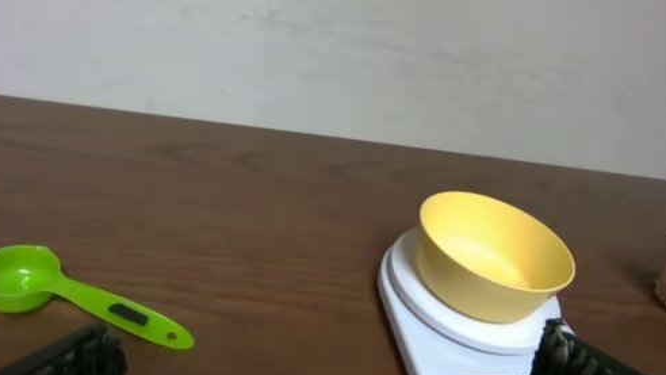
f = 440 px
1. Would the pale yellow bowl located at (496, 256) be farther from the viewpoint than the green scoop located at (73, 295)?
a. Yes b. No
a.
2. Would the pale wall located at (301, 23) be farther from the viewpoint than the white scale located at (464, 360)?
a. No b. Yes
b.
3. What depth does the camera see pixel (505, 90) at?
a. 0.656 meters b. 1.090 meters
a.
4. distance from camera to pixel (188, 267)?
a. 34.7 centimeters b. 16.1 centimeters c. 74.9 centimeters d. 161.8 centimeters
a.
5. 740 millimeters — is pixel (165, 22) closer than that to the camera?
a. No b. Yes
b.
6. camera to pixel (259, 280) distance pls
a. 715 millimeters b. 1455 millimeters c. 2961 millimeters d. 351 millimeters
d.
